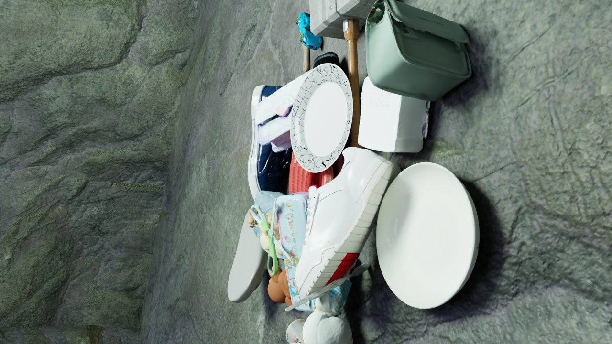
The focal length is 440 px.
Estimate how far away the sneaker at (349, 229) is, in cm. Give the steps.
Edges: (370, 150), (300, 297)
Real span across the view ≈ 24.6 cm
Apparent span = √((370 − 300)² + (297 − 150)²) = 163 px
Depth = focal length × real span / apparent span = 440 × 24.6 / 163 = 66.4 cm
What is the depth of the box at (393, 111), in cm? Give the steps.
Edges: (368, 77), (368, 148)
Real span across the view ≈ 10.4 cm
Apparent span = 148 − 77 = 71 px
Depth = focal length × real span / apparent span = 440 × 10.4 / 71 = 64.5 cm
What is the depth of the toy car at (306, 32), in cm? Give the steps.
Edges: (299, 14), (319, 49)
Real span across the view ≈ 8.8 cm
Apparent span = √((319 − 299)² + (49 − 14)²) = 40 px
Depth = focal length × real span / apparent span = 440 × 8.8 / 40 = 96.8 cm
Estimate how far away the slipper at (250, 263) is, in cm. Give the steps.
Edges: (249, 215), (228, 296)
Real span across the view ≈ 20.4 cm
Apparent span = √((249 − 228)² + (296 − 215)²) = 84 px
Depth = focal length × real span / apparent span = 440 × 20.4 / 84 = 106.9 cm
